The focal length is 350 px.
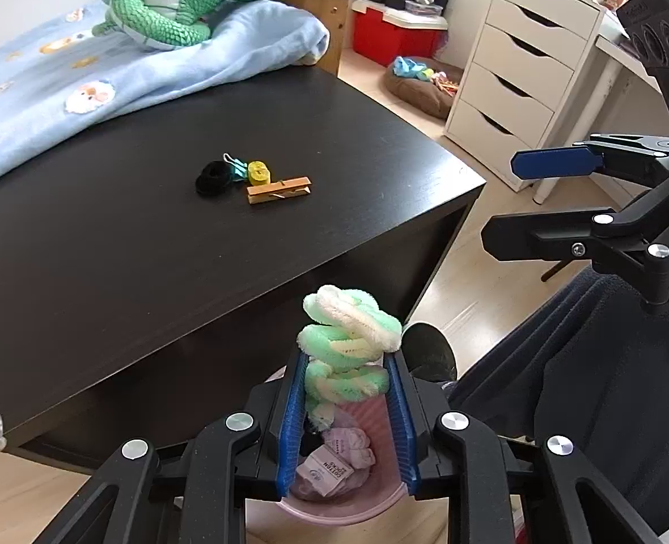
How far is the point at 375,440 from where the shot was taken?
514mm

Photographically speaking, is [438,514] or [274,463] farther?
[438,514]

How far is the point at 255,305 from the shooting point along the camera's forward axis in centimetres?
26.9

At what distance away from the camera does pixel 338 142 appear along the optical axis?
0.397 meters

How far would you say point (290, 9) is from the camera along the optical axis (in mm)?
494

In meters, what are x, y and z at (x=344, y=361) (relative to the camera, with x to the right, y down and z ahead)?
(0.003, 0.027, 0.102)

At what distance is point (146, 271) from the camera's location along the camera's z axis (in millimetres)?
265

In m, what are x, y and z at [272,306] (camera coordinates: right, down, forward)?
(-0.051, 0.028, 0.284)

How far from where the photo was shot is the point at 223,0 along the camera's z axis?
1.617 ft

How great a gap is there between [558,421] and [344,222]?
0.828 ft

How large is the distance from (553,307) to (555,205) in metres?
0.989

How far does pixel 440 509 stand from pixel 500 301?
0.492 metres

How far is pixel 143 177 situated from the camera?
334 mm

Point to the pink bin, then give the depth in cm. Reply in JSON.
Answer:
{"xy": [341, 516], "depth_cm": 31.6}

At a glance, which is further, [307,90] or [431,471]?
[307,90]

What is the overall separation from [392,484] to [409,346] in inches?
11.24

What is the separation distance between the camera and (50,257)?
0.851 feet

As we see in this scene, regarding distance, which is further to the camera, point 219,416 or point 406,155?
point 219,416
